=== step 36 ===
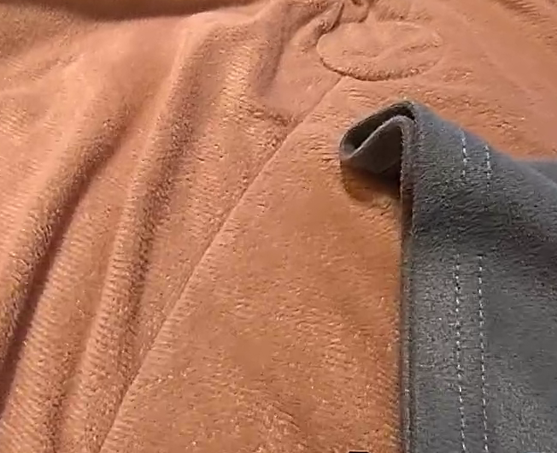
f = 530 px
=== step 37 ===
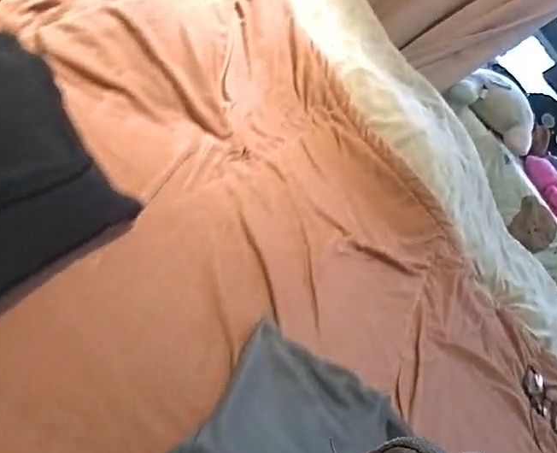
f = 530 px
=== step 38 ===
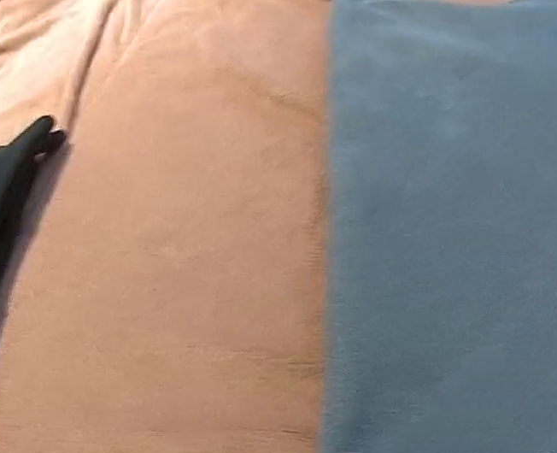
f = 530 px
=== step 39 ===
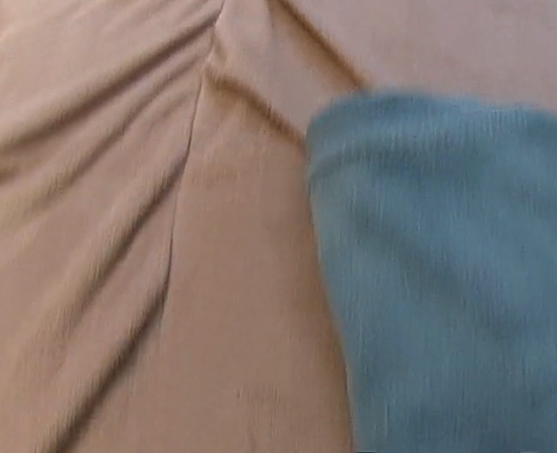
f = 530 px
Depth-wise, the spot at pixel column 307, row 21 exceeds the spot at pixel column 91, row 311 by 74 mm.
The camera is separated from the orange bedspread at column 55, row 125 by 191 mm.
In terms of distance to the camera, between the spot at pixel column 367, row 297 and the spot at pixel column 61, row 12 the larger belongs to the spot at pixel column 61, row 12.
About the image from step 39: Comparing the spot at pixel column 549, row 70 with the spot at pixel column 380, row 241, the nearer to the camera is the spot at pixel column 380, row 241.
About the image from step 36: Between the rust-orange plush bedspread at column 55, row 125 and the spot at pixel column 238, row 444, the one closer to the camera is the spot at pixel column 238, row 444.
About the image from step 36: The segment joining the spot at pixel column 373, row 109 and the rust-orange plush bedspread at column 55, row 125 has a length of 111 mm.
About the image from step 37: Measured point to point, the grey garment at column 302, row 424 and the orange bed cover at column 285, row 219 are 354 mm apart.
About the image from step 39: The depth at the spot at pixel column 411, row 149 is 145 mm.
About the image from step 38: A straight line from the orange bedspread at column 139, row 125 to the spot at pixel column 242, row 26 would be 101 mm long.
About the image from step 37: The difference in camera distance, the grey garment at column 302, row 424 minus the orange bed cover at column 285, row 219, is -284 mm.
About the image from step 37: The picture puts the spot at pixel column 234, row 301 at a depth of 589 mm.
